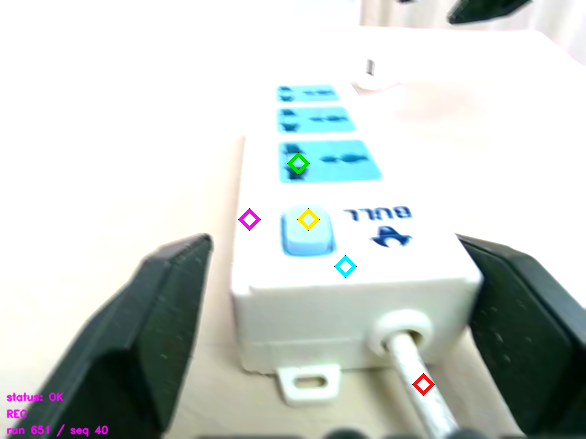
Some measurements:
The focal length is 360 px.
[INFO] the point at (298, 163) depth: 12 cm
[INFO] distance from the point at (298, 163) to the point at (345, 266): 5 cm
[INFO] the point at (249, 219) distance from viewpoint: 9 cm
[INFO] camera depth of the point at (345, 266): 8 cm
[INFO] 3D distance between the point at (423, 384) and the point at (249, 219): 6 cm
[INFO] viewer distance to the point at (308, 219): 9 cm
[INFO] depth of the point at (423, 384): 7 cm
